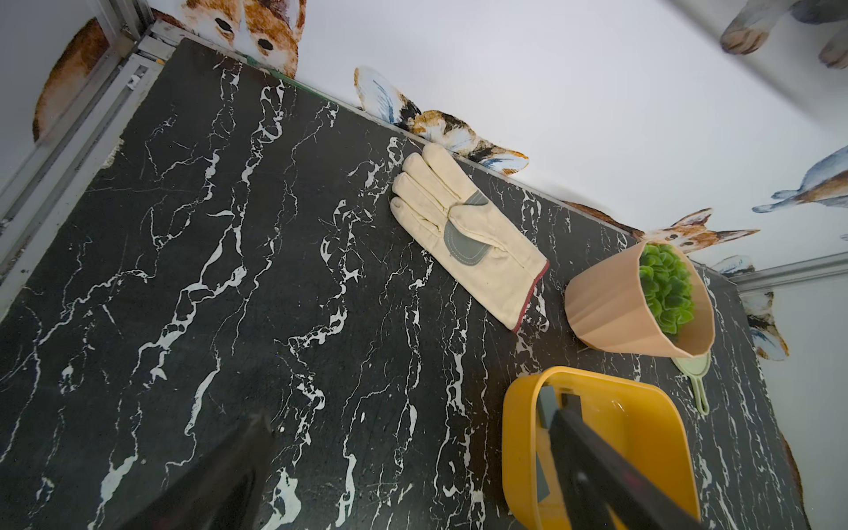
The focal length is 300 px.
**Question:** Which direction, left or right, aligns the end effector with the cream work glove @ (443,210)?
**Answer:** right

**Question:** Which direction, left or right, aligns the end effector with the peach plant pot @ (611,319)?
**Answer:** right

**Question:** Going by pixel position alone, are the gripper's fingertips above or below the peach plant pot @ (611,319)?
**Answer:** below

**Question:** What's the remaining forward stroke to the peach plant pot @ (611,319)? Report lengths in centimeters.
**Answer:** 23

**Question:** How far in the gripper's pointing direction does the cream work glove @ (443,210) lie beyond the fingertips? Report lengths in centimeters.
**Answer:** 32

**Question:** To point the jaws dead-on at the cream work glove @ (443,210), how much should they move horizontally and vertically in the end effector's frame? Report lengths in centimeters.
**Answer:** 4 right, 4 down

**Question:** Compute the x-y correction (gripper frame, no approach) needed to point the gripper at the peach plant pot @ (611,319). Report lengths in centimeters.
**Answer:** 24 right, 14 down

